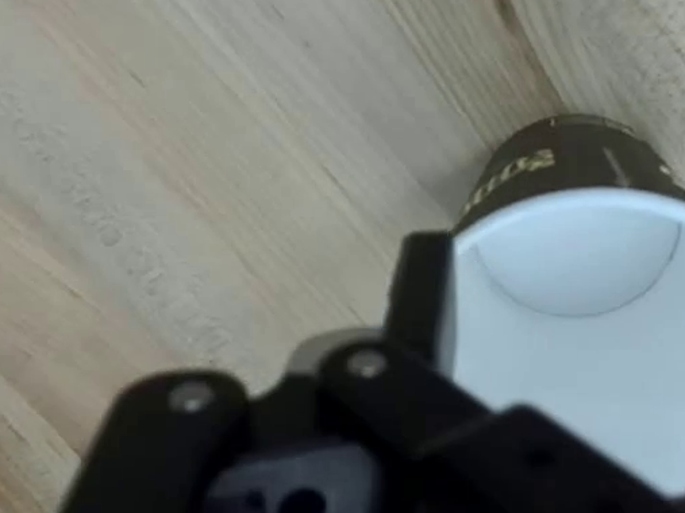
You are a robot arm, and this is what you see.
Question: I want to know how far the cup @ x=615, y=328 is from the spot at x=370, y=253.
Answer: approx. 0.078 m

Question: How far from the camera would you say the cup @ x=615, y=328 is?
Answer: approx. 0.288 m

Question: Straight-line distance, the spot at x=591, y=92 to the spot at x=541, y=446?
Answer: approx. 0.203 m

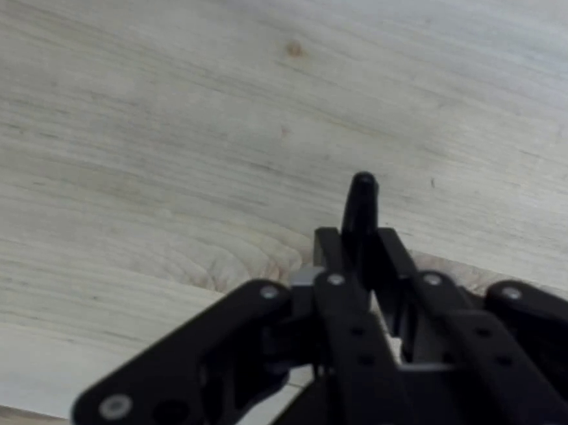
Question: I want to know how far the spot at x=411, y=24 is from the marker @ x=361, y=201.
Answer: approx. 0.076 m

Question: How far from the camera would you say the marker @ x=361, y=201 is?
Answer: approx. 0.160 m

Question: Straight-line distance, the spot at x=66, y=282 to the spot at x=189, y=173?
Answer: approx. 0.074 m

